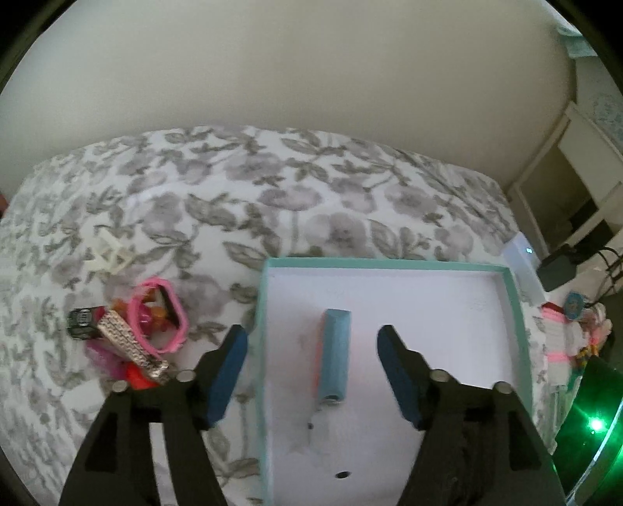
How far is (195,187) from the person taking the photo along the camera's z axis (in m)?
0.264

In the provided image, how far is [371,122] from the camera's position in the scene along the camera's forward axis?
0.351m

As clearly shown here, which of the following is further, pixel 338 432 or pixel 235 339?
pixel 338 432

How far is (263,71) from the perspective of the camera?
27.7 centimetres

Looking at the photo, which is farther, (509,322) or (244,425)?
(509,322)

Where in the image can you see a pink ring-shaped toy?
(157, 318)

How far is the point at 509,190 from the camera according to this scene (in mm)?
406

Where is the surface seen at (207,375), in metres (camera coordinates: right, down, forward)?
(-0.037, 0.039, 0.075)

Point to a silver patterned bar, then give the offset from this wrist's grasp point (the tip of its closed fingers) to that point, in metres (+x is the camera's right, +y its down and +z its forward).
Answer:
(130, 344), offset (-0.144, 0.027, 0.014)

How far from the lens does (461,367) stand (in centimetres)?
19.6

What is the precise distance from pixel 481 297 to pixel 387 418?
0.597 feet

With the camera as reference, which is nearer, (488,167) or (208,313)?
(208,313)

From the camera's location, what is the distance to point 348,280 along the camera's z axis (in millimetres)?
224

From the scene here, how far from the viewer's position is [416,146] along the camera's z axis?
0.377m

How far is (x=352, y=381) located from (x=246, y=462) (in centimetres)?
11.8

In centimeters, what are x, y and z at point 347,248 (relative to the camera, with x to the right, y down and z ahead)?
(3.8, -1.9, 24.3)

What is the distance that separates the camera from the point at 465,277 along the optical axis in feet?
0.794

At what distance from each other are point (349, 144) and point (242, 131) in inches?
6.68

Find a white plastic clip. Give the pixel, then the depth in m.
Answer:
[111,254], 0.188 m

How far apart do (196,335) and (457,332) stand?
258 mm
